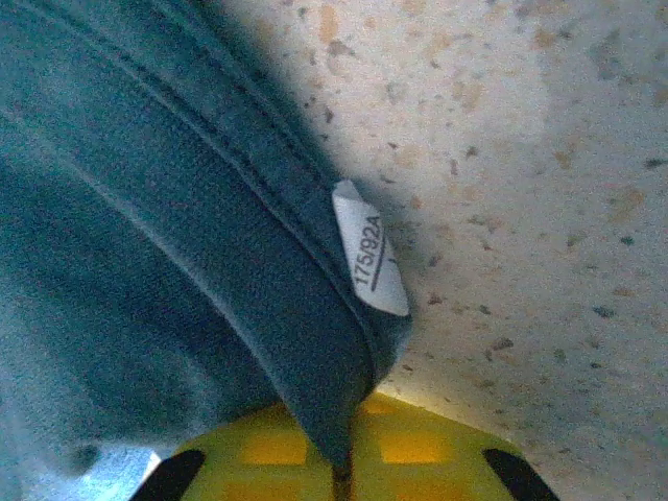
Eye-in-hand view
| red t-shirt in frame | no |
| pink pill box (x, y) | not visible |
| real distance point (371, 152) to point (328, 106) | 1 cm |
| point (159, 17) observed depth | 6 cm |
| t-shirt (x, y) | (210, 209) |
